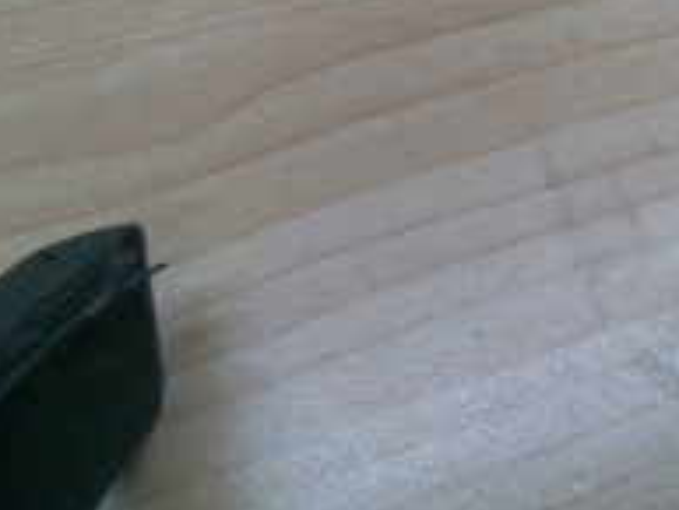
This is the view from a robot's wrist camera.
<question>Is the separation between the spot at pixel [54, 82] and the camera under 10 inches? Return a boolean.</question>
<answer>True</answer>
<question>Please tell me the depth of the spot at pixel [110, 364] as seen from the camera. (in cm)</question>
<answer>8.1 centimeters from the camera.</answer>
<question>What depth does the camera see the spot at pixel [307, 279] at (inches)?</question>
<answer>I'd say 4.3 inches.</answer>
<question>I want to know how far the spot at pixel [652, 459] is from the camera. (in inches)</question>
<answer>It's roughly 3.7 inches from the lens.</answer>
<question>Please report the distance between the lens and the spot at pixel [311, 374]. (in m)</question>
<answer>Its depth is about 0.104 meters.</answer>
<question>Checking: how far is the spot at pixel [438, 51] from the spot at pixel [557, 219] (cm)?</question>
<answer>approx 3.5 centimeters</answer>
